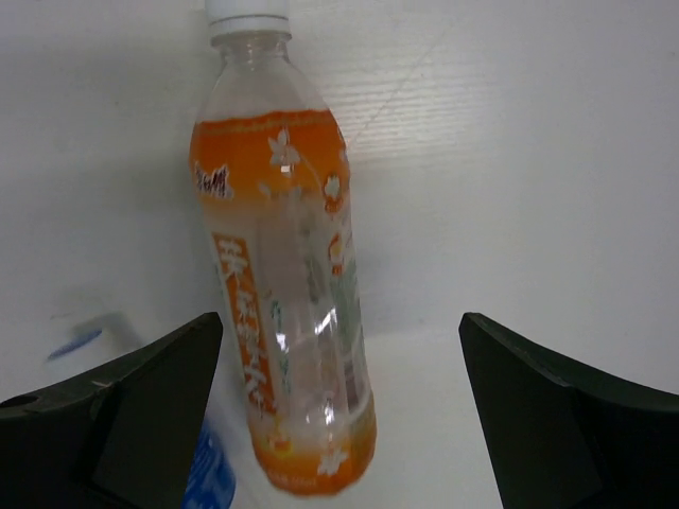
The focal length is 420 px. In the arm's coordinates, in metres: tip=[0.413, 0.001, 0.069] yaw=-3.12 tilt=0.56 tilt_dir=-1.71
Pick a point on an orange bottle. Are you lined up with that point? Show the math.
Orange bottle: pixel (270, 167)
Spot straight below the gripper: (334, 300)
Offset right in the image ≈ -0.022 m
Offset up in the image ≈ 0.053 m
Image right, in the arm's axes = (cos(yaw), sin(yaw)) = (cos(-3.12), sin(-3.12)) = (-1.000, -0.022)
Image up, in the arm's axes = (-sin(yaw), cos(yaw)) = (0.022, -1.000)
Move = offset right × image right + offset up × image up = -0.022 × (-1.000, -0.022) + 0.053 × (0.022, -1.000) = (0.023, -0.053) m
New position = tip + move = (0.413, 0.001) + (0.023, -0.053) = (0.436, -0.052) m
Length of the move = √(0.023² + (-0.053)²) = 0.058 m
Lined up (within 0.02 m)? 0.058 ≥ 0.02, so no
